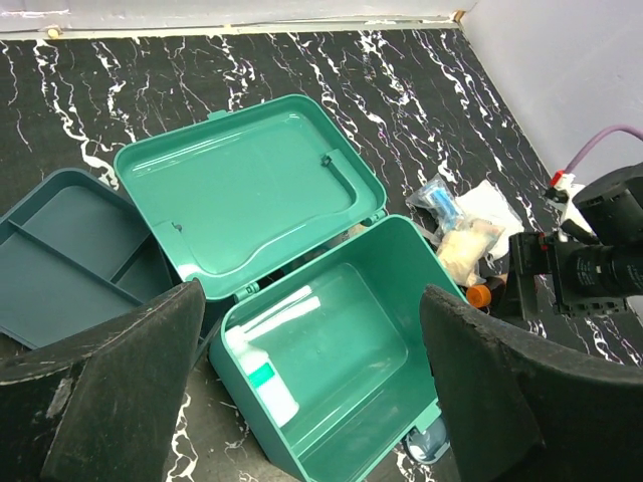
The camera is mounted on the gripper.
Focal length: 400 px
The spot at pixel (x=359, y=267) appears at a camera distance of forty-eight centimetres.
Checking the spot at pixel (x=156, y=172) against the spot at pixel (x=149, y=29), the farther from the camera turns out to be the spot at pixel (x=149, y=29).
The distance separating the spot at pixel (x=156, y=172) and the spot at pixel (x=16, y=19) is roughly thirty centimetres.
